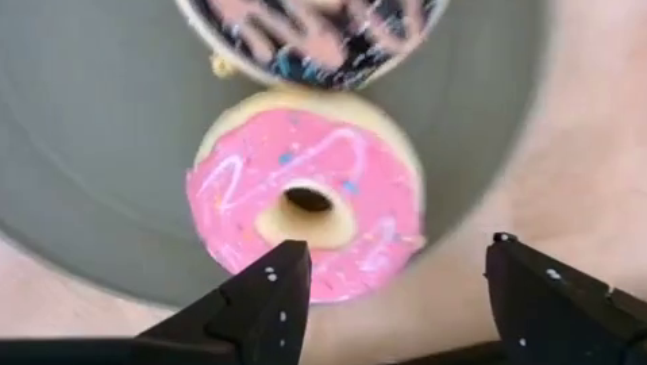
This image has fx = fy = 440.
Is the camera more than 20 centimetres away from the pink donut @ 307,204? No
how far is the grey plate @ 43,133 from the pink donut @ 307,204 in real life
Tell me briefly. Approximately 9.9 centimetres.
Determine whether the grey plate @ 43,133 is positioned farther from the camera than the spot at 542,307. Yes
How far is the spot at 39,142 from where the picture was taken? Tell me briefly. Close to 16.4 centimetres.
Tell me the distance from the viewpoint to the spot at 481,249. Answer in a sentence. The camera is 21.4 centimetres from the spot at 481,249.
